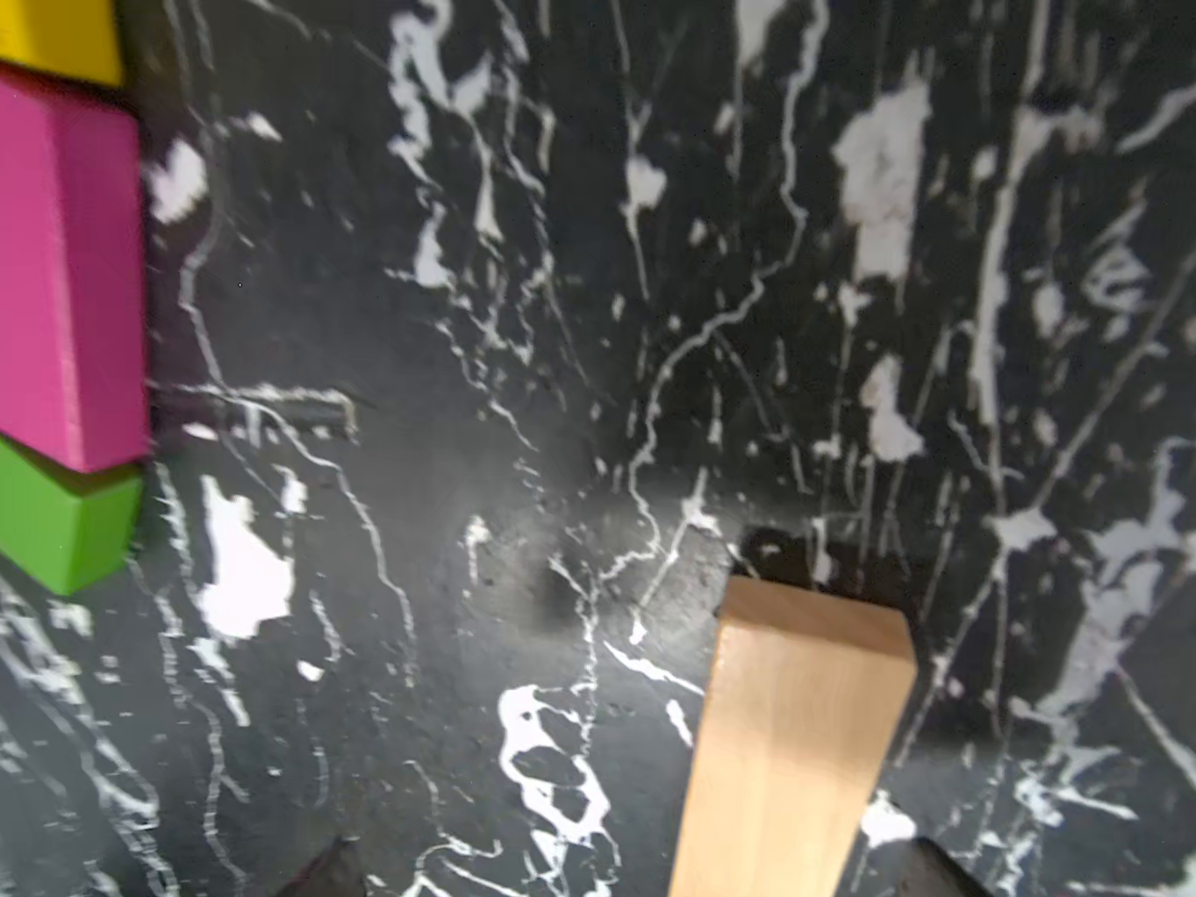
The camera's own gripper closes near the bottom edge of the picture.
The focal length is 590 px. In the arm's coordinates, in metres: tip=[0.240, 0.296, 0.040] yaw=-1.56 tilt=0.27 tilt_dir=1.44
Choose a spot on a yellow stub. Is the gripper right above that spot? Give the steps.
Yellow stub: at (40, 34)
Where the gripper would land: (676, 736)
Offset right in the picture ≈ -0.094 m
Offset up in the picture ≈ 0.111 m
Picture right, in the arm's axes = (cos(yaw), sin(yaw)) = (cos(-1.56), sin(-1.56)) = (0.011, -1.000)
Picture up, in the arm's axes = (-sin(yaw), cos(yaw)) = (1.000, 0.011)
Move = offset right × picture right + offset up × picture up = -0.094 × (0.011, -1.000) + 0.111 × (1.000, 0.011) = (0.110, 0.095) m
Target = tip + move = (0.240, 0.296) + (0.110, 0.095) = (0.350, 0.391) m
Length of the move = √(0.110² + 0.095²) = 0.145 m
Lined up (within 0.02 m)? 0.145 ≥ 0.02, so no
